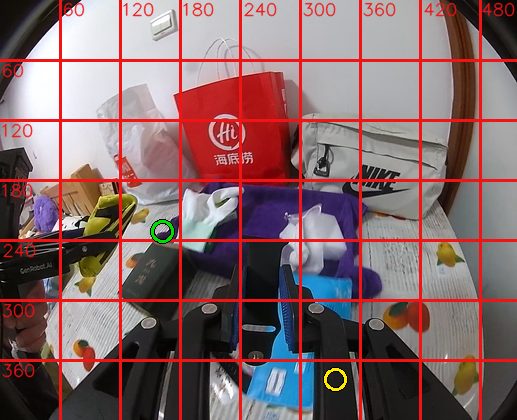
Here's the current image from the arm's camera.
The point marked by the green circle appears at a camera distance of 421 mm.
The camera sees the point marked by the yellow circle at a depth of 40 mm.
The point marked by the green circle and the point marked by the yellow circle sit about 458 mm from each other.
